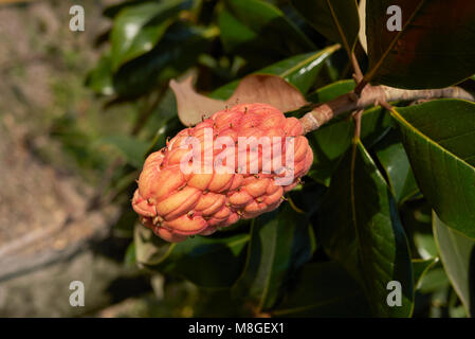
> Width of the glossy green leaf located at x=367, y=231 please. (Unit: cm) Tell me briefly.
About 5.0cm across.
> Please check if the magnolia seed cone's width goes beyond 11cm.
no
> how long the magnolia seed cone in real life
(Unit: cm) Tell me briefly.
My estimate is 9.1cm.
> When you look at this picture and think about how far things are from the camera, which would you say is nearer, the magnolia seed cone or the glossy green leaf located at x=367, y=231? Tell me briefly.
Closer: the magnolia seed cone
